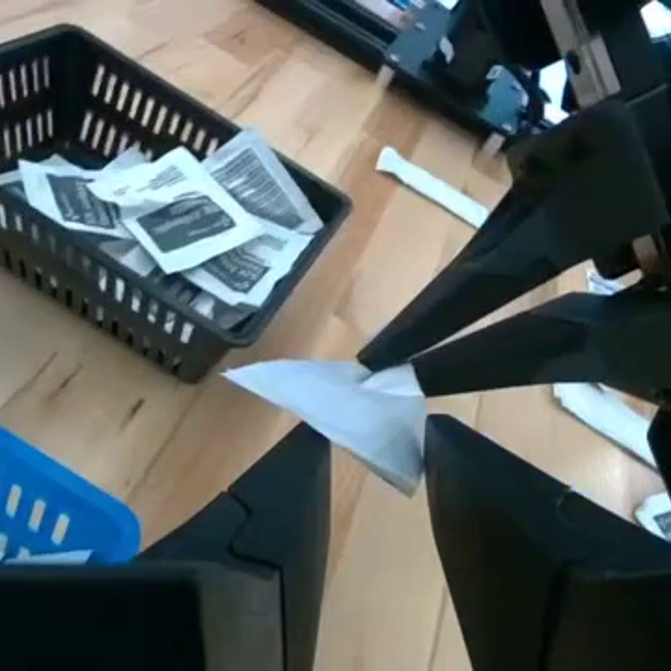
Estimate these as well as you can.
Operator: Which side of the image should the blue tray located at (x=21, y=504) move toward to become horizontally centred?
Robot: right
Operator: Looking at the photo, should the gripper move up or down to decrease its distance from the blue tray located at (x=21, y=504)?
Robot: down
